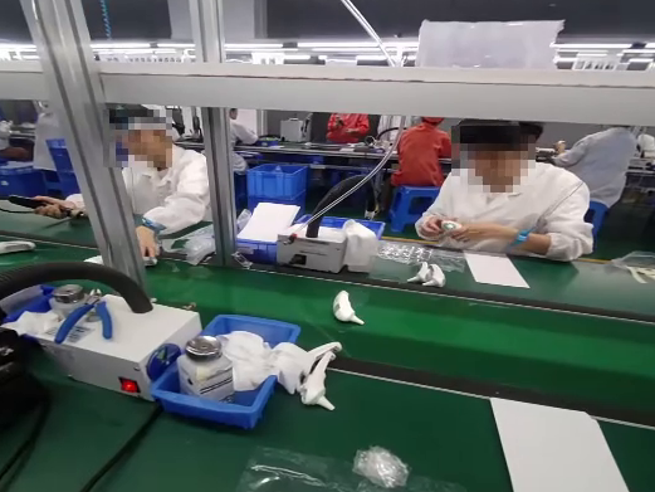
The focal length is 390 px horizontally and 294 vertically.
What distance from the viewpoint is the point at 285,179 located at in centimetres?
338.6

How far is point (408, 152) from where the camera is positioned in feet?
11.26

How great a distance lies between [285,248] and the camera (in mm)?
937

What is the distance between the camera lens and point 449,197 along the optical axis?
4.434ft

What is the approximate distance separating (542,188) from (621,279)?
381 mm

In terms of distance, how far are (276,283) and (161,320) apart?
1.489 feet

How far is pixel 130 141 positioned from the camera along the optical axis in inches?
53.45

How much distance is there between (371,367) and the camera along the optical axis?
1.912 feet

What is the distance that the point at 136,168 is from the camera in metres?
1.40

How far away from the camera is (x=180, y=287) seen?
4.953ft

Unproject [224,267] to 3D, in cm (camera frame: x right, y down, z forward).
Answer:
(-25.7, 7.5, 96.0)

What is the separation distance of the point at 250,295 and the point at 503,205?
0.81m

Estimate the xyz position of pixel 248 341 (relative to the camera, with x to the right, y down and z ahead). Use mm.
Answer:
(-123, 197, 583)

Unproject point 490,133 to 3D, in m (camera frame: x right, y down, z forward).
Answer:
(0.400, -0.365, 1.050)

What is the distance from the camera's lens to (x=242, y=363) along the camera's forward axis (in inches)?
21.13
